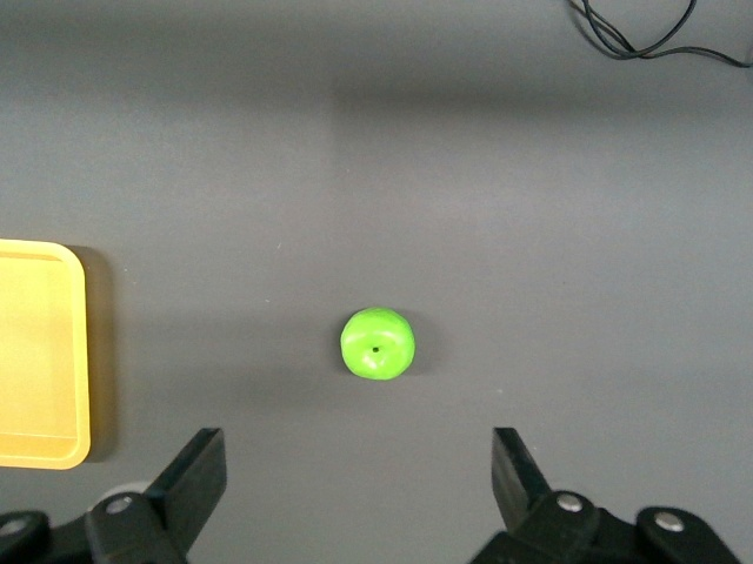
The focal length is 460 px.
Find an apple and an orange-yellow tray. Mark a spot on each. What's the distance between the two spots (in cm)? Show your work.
Apple: pixel (378, 343), depth ≈ 46.4 cm
Orange-yellow tray: pixel (42, 299), depth ≈ 52.5 cm
Gap in the image plane ≈ 39.3 cm
Depth gap = 52.5 - 46.4 = 6.1 cm
Straight-line distance = sqrt(gap in the image plane^2 + depth gap^2) = sqrt(39.3^2 + 6.1^2) = 39.8 cm
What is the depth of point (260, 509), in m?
0.569
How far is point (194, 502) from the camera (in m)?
0.127
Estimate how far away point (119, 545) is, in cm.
8.9
